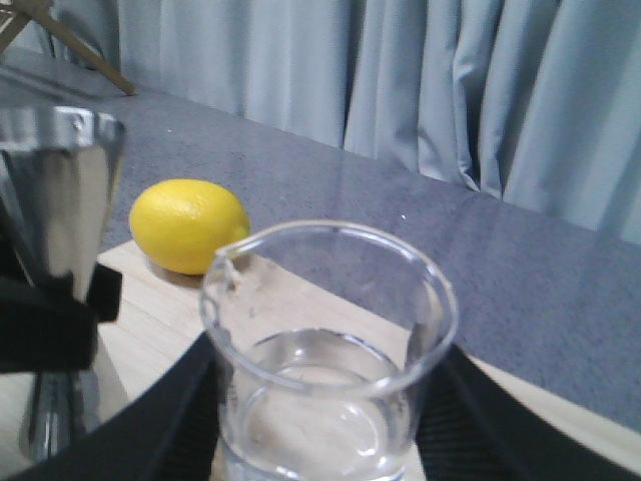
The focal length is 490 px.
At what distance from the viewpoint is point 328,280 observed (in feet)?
0.392

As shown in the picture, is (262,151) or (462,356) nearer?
(462,356)

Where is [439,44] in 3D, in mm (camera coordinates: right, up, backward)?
(130, 210, -559)

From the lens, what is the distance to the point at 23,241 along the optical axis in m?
0.145

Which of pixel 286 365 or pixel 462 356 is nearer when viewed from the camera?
pixel 462 356

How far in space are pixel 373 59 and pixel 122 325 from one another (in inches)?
18.12

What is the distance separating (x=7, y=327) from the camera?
150 mm

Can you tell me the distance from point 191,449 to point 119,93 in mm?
858

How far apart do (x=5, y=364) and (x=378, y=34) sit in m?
0.556

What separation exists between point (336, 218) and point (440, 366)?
40.7 centimetres

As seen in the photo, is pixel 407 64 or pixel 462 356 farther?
pixel 407 64

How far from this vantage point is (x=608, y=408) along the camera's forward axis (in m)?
0.305

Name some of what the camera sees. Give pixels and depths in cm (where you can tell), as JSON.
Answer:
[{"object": "clear glass beaker", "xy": [331, 340]}, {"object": "jigger", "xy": [61, 200], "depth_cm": 14.1}]

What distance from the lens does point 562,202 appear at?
1.872 ft

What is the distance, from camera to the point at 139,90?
2.837ft

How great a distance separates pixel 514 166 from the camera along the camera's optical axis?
0.571m

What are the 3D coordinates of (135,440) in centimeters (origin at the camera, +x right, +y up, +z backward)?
(-2.7, -3.0, -7.1)

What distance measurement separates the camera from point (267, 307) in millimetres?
122
